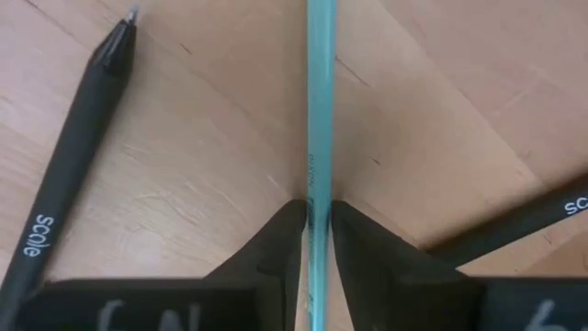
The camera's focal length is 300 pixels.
Question: To center the teal pencil on the gripper's axis, what sideways and vertical motion is required?
Answer: Left by 0.3 centimetres / up by 4.0 centimetres

Question: How far away does the teal pencil sit from the point where this was shot?
Answer: 8.9 centimetres

Question: Left of the end effector or right of it, where's the black pen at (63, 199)?
Answer: Left

